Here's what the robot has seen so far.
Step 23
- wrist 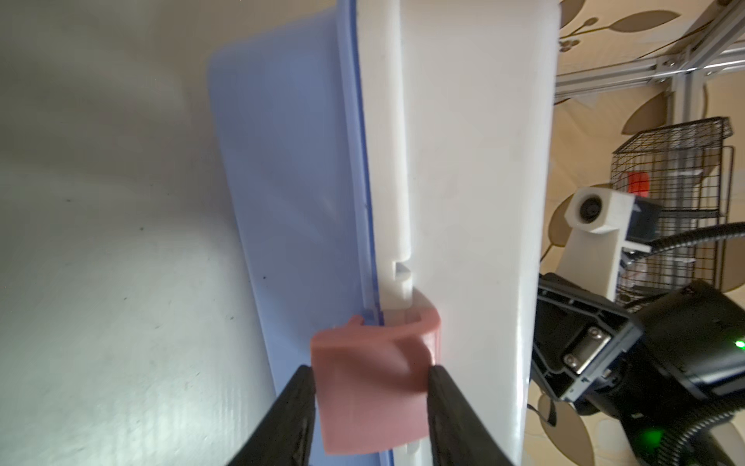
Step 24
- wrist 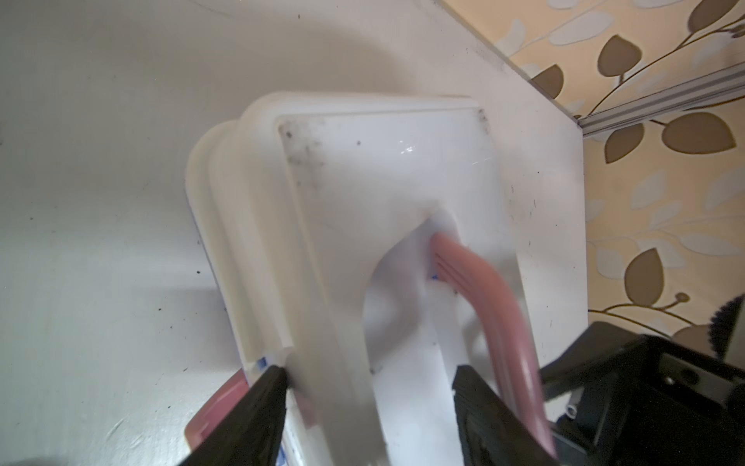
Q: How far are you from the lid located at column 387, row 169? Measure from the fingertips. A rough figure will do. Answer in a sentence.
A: From the fingertips, the distance to the lid located at column 387, row 169 comes to 7 cm.
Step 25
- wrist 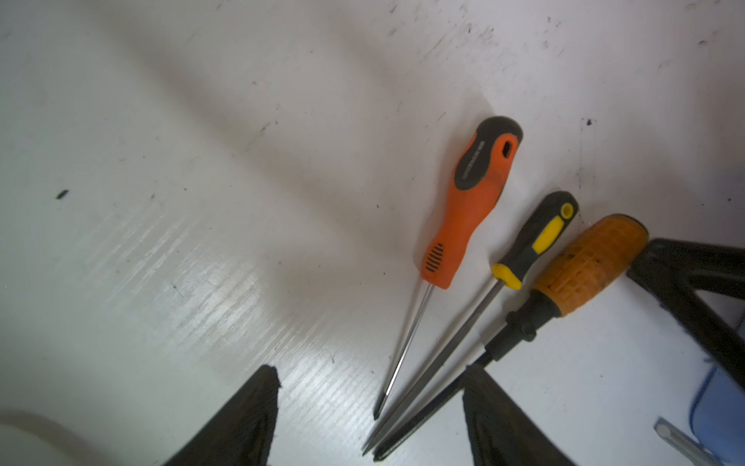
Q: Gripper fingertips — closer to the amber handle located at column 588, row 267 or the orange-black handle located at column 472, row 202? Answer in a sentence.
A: Of the amber handle located at column 588, row 267 and the orange-black handle located at column 472, row 202, the fingers are closer to the orange-black handle.
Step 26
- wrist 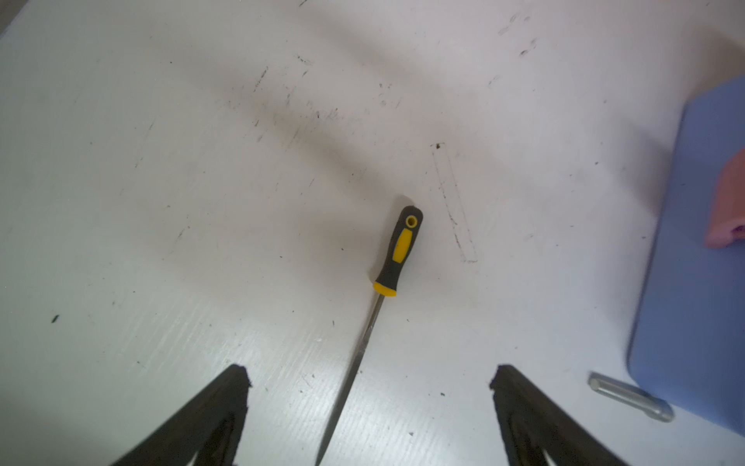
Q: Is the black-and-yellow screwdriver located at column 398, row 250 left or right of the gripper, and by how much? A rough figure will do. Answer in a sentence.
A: Compared with the fingertips, the black-and-yellow screwdriver located at column 398, row 250 sits off to the side by 2 cm right.
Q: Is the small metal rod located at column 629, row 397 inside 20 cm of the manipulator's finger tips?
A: no
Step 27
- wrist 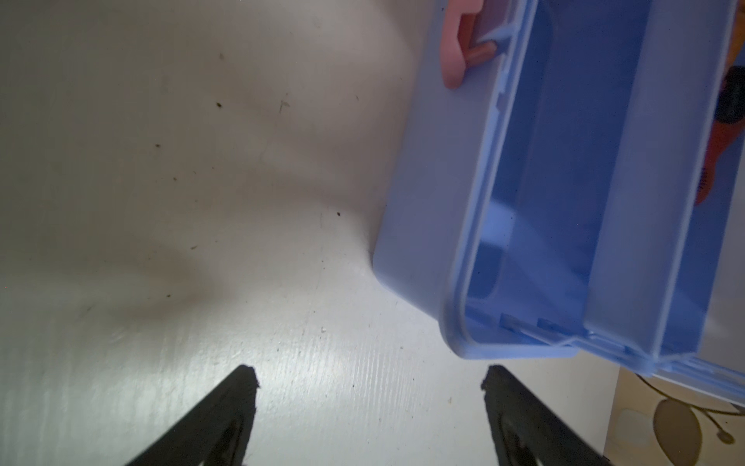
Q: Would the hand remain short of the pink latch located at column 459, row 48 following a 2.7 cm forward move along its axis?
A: yes
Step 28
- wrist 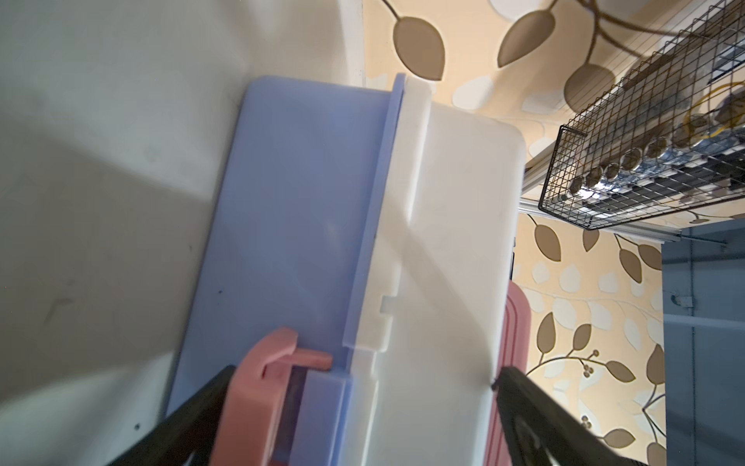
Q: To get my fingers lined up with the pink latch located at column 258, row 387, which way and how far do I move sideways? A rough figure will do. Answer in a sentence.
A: To line the gripper up with the pink latch located at column 258, row 387, it needs to move 3 cm left.
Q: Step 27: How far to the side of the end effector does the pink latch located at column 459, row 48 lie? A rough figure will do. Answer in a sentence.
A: The side offset from the fingertips to the pink latch located at column 459, row 48 works out to 4 cm right.
